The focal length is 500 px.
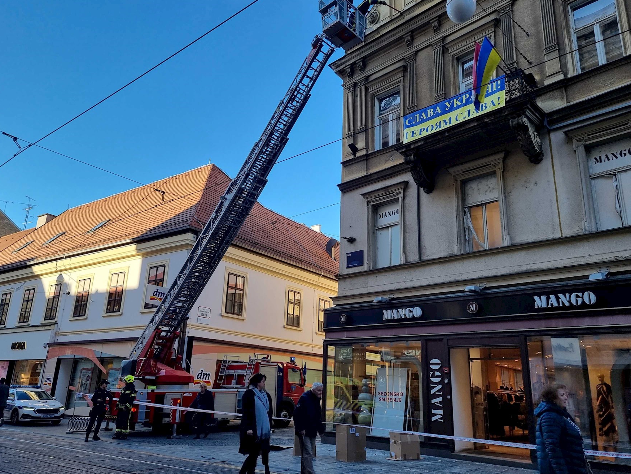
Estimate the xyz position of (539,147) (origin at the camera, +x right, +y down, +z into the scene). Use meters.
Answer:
(5.28, -2.09, 12.10)

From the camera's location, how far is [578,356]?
10.6 metres

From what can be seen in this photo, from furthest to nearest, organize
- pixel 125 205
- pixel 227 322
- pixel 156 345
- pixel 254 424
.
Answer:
1. pixel 125 205
2. pixel 227 322
3. pixel 156 345
4. pixel 254 424

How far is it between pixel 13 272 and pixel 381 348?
26.8 m

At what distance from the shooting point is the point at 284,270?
90.0 ft

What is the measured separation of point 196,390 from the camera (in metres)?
17.7

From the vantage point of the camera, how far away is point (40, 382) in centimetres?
2702

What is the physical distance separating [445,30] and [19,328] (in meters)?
28.3

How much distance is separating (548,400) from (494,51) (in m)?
9.06

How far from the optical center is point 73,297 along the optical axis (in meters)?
27.0

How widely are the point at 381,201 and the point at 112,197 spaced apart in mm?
24376

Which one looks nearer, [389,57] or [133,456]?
[133,456]

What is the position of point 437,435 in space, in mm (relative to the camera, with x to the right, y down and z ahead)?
(2363, 3851, 9798)

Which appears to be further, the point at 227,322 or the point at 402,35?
the point at 227,322

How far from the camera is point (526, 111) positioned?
11621mm

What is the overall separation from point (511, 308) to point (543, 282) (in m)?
0.91

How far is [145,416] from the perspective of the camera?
16402 millimetres

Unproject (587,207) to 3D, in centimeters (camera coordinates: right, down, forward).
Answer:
(591, -63, 1115)

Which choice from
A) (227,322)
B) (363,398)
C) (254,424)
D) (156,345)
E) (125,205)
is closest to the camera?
(254,424)

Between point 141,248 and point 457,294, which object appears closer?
point 457,294

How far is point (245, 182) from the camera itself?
1716 centimetres

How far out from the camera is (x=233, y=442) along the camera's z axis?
1527cm

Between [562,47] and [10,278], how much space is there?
3231 cm
